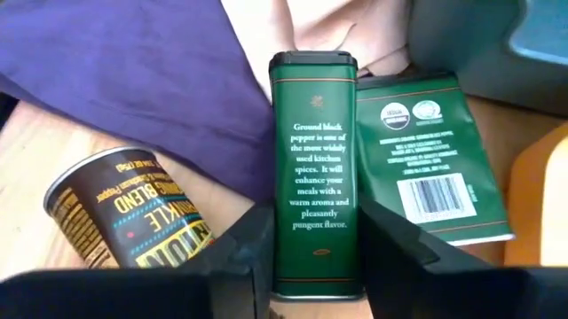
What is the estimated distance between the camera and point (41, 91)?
0.159 m

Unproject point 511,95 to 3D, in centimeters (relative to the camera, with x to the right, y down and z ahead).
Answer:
(11.7, -3.3, 14.6)

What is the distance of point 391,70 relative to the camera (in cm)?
16.5

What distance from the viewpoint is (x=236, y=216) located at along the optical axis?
0.501 feet

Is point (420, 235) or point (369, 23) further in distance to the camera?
point (369, 23)

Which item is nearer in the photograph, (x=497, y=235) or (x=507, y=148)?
(x=497, y=235)

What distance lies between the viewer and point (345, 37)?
6.55 inches

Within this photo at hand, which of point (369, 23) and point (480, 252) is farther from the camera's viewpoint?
point (369, 23)

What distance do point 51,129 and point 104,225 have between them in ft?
0.354

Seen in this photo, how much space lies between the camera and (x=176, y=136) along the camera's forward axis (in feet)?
0.525

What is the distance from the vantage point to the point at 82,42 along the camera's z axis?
174 millimetres

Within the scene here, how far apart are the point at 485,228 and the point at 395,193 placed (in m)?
0.038

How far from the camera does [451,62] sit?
0.139 meters

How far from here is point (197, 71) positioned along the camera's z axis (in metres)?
0.173

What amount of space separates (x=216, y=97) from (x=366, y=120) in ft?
0.283

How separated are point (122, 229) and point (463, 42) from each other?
160 mm

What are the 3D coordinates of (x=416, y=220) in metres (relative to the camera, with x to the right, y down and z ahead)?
(0.055, 0.026, 0.120)

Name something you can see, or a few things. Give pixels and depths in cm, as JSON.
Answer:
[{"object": "dark can", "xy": [115, 213], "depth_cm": 10.8}, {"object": "purple cloth", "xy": [124, 61], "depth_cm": 17.5}, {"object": "green packet", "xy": [434, 159], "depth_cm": 12.8}]
